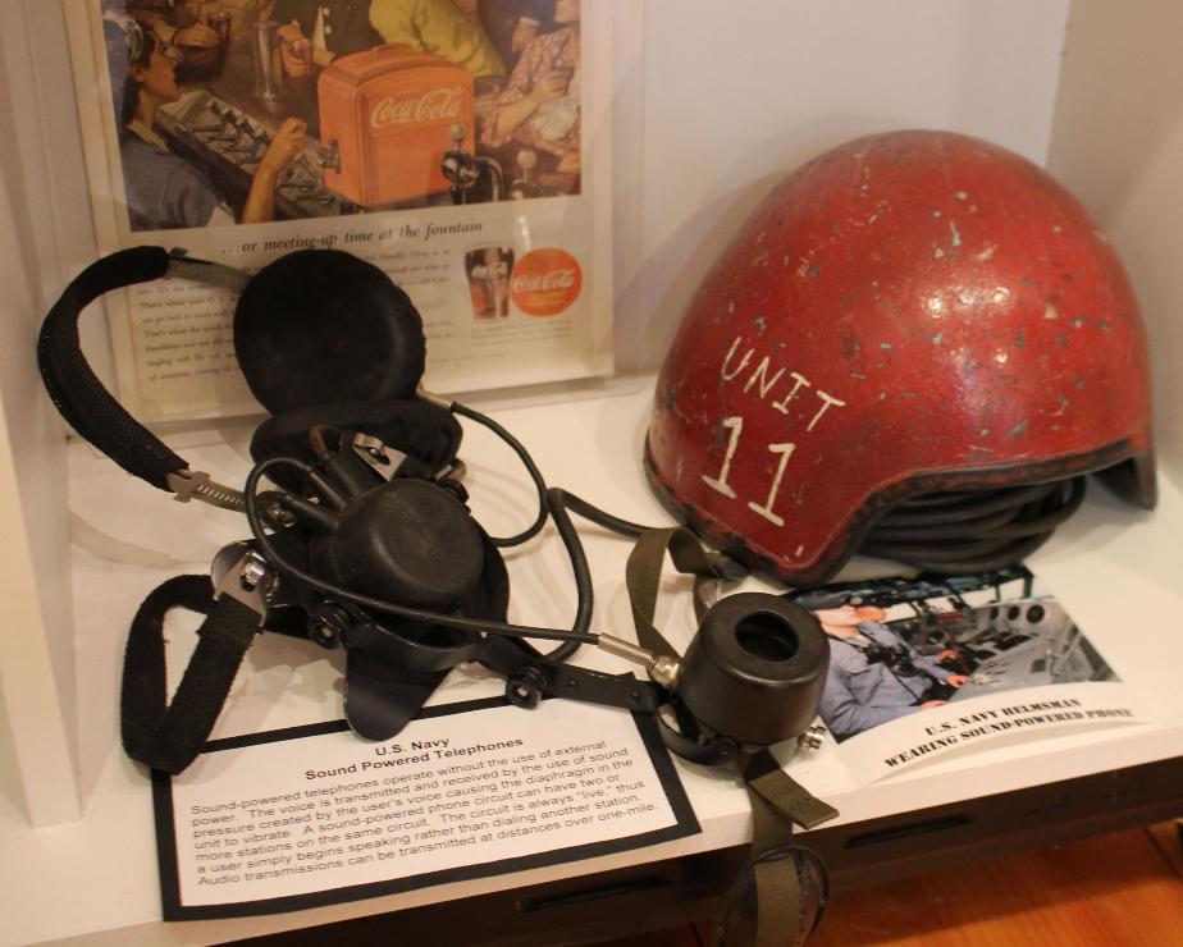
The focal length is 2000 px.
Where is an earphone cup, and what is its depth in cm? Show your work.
Pixel: (369, 419)
Endpoints: (254, 434), (458, 429)
Size in the image = sqrt((458 - 254)**2 + (434 - 429)**2) = 204 px
True size ~ 11.1 cm
Distance = focal length * true size / size in the image = 2000 * 11.1 / 204 = 108.8 cm
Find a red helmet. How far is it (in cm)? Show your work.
Pixel: (903, 366)
Endpoints: (649, 466), (1126, 278)
Size in the image = sqrt((1126 - 649)**2 + (466 - 278)**2) = 513 px
True size ~ 26.7 cm
Distance = focal length * true size / size in the image = 2000 * 26.7 / 513 = 104.1 cm
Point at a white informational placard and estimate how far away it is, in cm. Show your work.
Pixel: (409, 806)
Endpoints: (159, 841), (674, 772)
Size in the image = sqrt((674 - 159)**2 + (841 - 772)**2) = 520 px
True size ~ 24.7 cm
Distance = focal length * true size / size in the image = 2000 * 24.7 / 520 = 95.0 cm
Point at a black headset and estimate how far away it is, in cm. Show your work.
Pixel: (397, 535)
Endpoints: (39, 350), (800, 733)
Size in the image = sqrt((800 - 39)**2 + (733 - 350)**2) = 852 px
True size ~ 42.3 cm
Distance = focal length * true size / size in the image = 2000 * 42.3 / 852 = 99.3 cm
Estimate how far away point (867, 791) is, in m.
0.968
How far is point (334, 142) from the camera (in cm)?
111.8
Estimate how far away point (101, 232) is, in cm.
110.5
